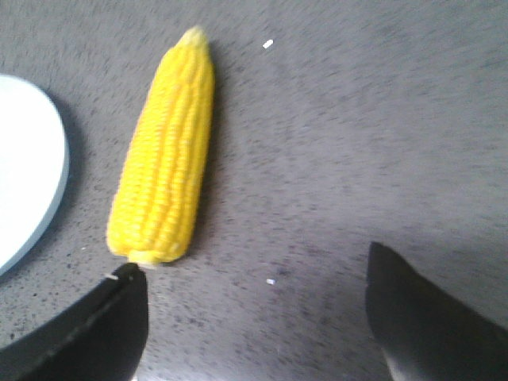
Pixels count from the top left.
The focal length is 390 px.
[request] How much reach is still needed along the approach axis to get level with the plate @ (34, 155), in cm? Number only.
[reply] 19.2
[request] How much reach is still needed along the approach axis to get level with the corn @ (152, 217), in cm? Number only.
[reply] 10.5
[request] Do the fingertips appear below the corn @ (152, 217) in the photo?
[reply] yes
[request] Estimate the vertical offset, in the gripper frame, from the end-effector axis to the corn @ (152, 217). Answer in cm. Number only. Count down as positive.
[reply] 2.8
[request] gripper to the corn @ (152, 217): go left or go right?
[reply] left
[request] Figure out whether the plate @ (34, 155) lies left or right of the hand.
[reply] left
